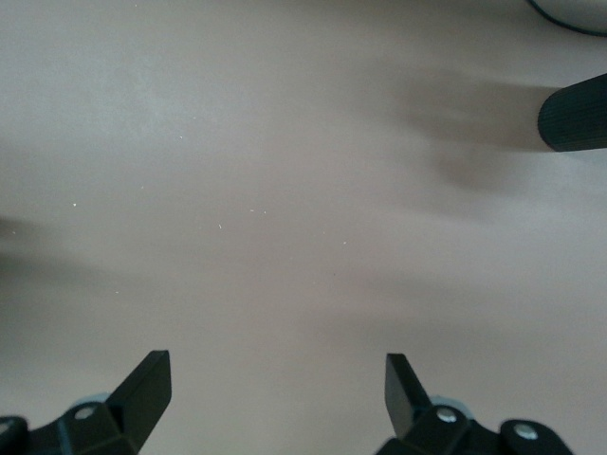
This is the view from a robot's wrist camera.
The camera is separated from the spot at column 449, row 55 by 54 centimetres.
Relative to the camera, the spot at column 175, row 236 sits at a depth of 56 centimetres.
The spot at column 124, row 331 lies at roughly 58 centimetres from the camera.
